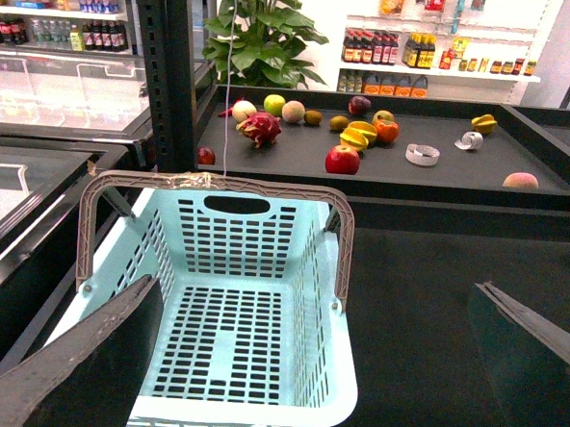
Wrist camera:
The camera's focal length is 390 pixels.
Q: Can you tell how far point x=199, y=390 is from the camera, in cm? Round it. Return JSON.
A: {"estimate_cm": 52}
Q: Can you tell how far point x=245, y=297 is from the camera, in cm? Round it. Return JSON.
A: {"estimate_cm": 67}
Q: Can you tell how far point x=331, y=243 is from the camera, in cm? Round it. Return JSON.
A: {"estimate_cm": 49}
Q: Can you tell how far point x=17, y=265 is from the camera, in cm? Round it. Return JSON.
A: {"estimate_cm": 49}
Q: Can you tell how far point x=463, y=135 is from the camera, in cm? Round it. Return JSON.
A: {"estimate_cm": 148}
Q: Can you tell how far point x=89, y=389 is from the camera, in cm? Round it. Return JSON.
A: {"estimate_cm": 7}
